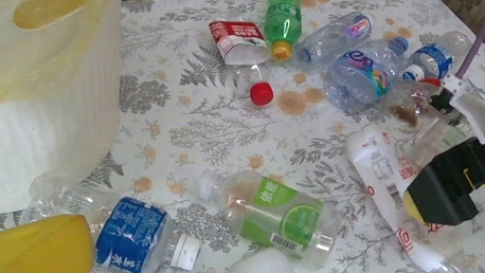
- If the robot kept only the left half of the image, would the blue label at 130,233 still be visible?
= yes
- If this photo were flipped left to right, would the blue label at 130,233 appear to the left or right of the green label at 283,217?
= right
